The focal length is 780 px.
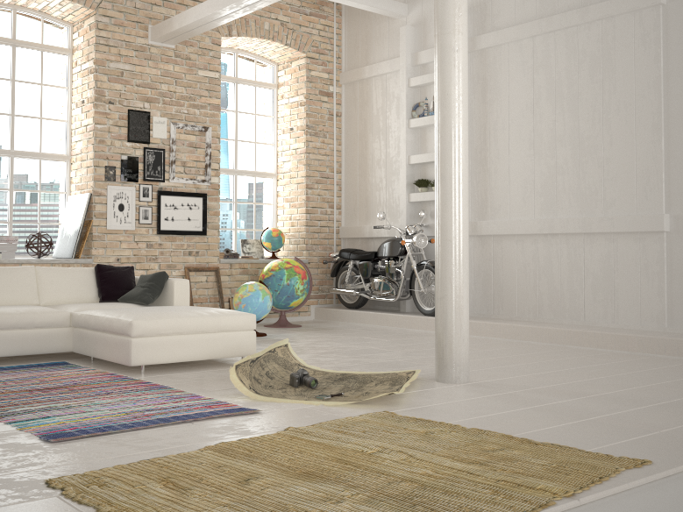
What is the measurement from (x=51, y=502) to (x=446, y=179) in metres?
3.70

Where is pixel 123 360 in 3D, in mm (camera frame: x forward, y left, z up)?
(5715, 1621, -781)

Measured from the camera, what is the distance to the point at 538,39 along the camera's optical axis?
354 inches

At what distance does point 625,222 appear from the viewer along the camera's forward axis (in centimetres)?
821

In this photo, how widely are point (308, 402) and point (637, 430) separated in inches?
71.0

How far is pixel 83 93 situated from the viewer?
29.4 feet

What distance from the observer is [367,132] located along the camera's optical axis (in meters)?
11.0

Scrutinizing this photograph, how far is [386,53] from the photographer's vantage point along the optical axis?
35.3 ft

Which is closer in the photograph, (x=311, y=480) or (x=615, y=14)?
(x=311, y=480)

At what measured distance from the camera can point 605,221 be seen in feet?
27.4

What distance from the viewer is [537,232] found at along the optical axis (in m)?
8.95

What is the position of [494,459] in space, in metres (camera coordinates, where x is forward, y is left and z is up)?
(3.54, -0.66, -0.89)

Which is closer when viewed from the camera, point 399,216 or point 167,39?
point 167,39

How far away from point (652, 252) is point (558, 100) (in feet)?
6.42

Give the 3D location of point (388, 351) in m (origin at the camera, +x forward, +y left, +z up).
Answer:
(7.50, -0.44, -0.89)

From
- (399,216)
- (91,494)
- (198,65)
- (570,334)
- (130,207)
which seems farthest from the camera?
(399,216)

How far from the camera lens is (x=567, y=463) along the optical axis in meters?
3.52

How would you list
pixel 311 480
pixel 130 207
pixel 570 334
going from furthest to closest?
pixel 130 207 > pixel 570 334 > pixel 311 480

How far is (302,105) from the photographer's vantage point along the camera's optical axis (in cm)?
1096

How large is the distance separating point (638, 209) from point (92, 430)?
20.3 feet

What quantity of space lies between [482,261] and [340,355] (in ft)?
10.2

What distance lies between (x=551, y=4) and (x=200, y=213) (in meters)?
4.76

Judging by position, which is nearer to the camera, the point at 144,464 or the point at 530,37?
the point at 144,464
